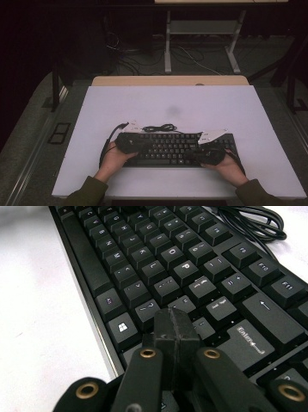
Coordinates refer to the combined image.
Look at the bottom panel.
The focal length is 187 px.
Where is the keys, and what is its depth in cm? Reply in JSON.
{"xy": [175, 257], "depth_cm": 13.8}
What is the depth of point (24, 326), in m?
0.152
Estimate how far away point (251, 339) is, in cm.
10.0
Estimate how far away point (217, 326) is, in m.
0.109
